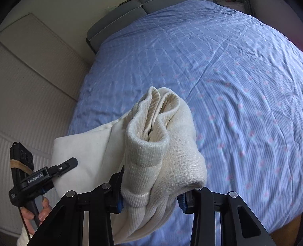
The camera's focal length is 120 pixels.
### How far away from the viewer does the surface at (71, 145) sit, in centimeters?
20.8 centimeters

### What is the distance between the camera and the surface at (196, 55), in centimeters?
45.2 centimeters

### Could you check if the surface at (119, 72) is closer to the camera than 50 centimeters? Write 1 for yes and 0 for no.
0

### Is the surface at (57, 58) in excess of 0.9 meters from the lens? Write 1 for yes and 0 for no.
1

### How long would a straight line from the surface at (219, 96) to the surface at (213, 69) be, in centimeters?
13.0 centimeters

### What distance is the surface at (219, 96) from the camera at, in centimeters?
33.3 centimeters

